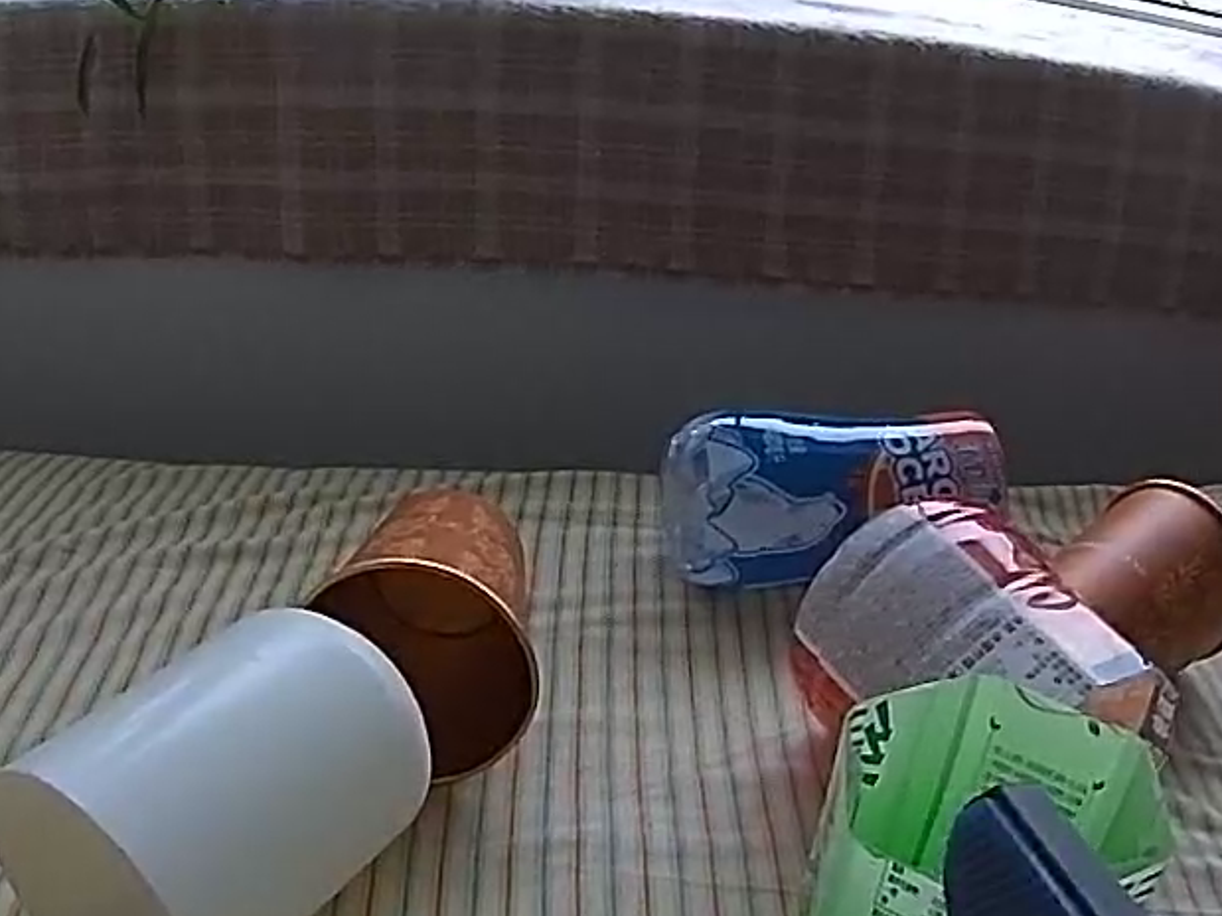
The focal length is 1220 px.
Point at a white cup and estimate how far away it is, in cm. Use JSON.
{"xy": [192, 818], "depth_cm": 24.3}
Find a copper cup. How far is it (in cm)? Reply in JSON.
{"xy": [1157, 559], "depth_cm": 35.0}
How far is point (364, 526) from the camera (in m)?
0.471
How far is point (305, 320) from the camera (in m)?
0.598
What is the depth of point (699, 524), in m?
0.416
